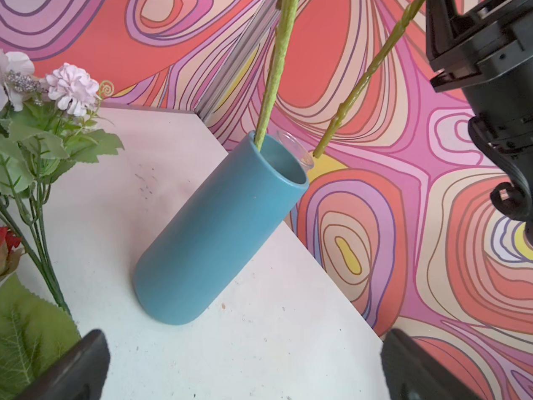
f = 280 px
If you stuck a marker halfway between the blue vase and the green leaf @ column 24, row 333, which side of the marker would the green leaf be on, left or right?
left
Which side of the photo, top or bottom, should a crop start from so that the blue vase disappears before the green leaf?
top
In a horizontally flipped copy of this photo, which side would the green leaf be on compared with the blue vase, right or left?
right
